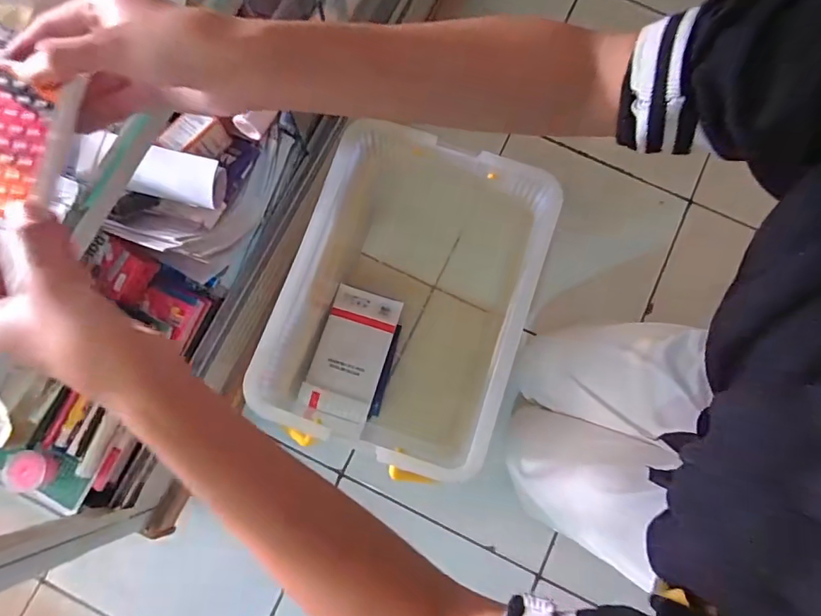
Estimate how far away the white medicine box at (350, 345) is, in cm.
68.4
